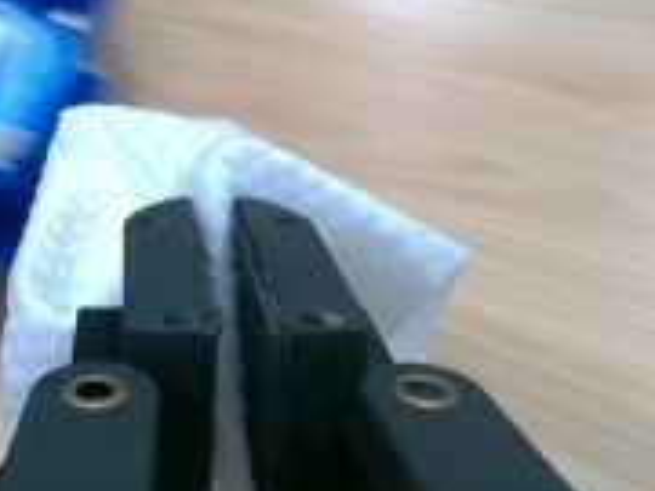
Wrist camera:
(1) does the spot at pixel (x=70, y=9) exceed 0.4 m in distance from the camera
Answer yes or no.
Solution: No.
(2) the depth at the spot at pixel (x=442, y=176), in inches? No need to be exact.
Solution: Somewhere near 11 in.
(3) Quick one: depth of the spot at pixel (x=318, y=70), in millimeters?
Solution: About 332 mm.
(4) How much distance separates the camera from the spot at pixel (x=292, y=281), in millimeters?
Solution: The camera is 80 mm from the spot at pixel (x=292, y=281).
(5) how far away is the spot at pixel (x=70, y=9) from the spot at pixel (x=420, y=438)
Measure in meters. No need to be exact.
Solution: Looks like 0.31 m.
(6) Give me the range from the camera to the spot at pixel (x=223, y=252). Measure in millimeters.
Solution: I'd estimate 96 mm.
